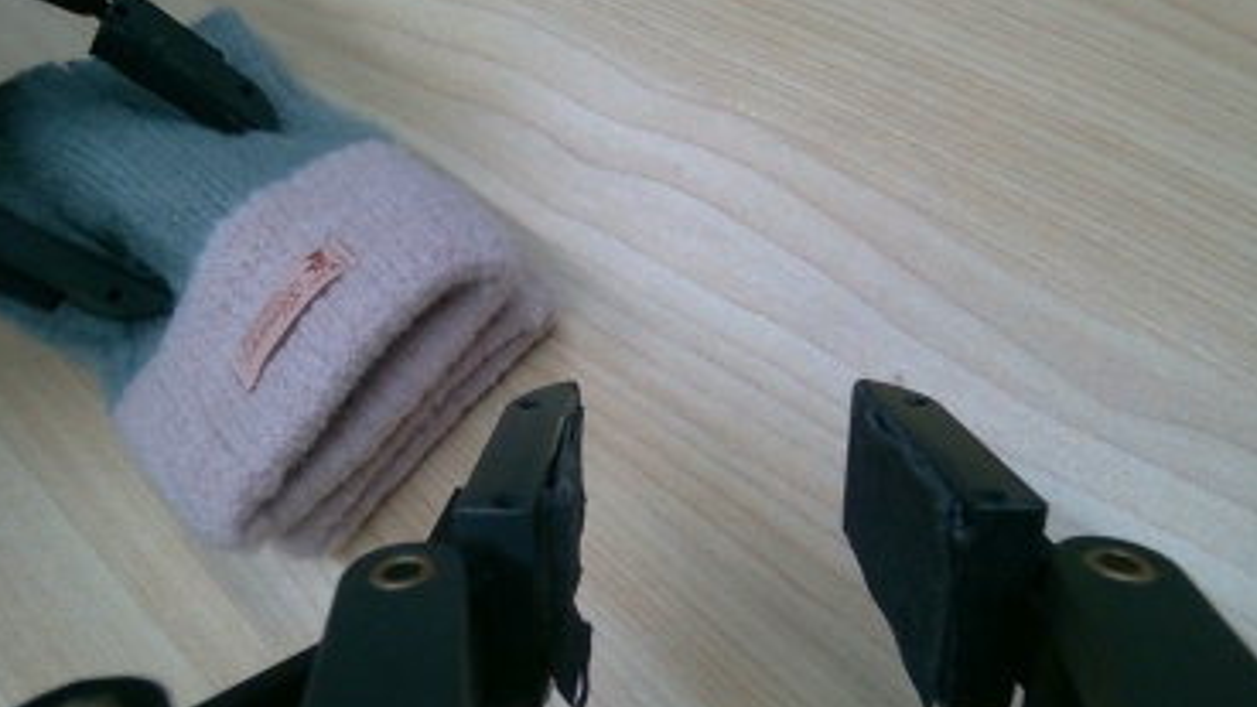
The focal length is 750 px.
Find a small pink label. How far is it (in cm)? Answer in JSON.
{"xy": [333, 261], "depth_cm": 14.0}
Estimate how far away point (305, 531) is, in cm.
15.1
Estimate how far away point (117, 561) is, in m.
0.167
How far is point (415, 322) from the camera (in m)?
0.146
